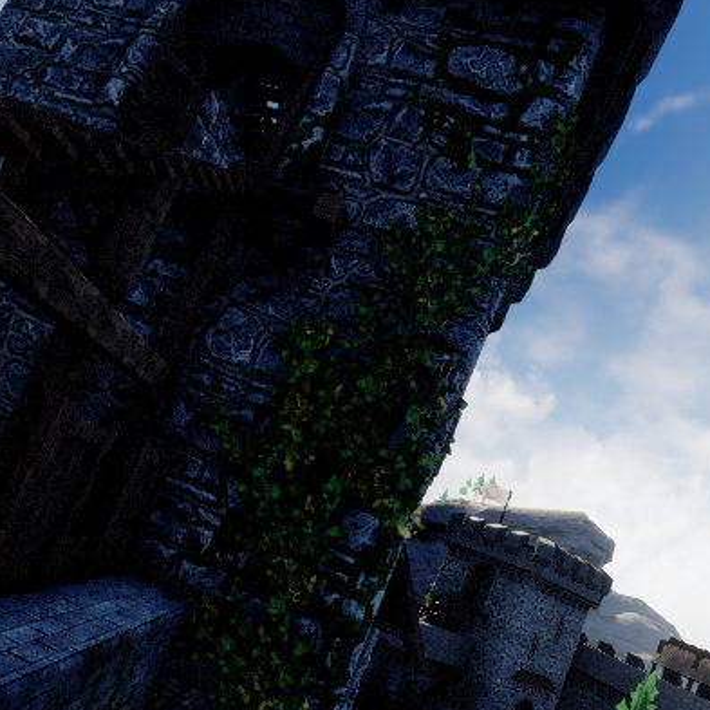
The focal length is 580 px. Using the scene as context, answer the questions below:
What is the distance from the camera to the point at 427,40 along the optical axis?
30.5ft

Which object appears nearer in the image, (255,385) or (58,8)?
(255,385)

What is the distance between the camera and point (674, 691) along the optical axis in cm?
4964

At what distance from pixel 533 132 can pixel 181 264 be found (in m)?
5.24

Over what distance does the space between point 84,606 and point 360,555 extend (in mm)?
3225

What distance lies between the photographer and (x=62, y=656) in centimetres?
375

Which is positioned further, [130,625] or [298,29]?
[298,29]

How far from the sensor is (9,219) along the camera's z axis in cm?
350

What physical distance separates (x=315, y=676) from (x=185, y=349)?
4.49m

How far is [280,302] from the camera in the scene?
8089 millimetres

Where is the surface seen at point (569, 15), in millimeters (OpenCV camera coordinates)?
(2990, -4744, 9183)

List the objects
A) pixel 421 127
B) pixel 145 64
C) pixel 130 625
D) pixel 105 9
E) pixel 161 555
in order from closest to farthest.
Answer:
pixel 130 625
pixel 161 555
pixel 421 127
pixel 145 64
pixel 105 9

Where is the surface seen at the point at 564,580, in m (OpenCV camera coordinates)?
(18.32, 20.15, 50.95)

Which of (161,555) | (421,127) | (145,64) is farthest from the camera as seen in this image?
(145,64)

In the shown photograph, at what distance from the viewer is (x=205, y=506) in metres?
7.23

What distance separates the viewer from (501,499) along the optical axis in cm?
5544

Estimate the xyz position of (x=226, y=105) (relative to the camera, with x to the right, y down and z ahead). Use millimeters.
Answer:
(-3315, -6196, 15192)

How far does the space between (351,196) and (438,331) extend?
2.38m

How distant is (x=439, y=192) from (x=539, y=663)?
174 ft

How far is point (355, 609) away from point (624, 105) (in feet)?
40.2

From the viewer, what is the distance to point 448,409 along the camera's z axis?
25.0ft

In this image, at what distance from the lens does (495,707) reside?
46656 mm

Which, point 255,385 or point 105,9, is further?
point 105,9
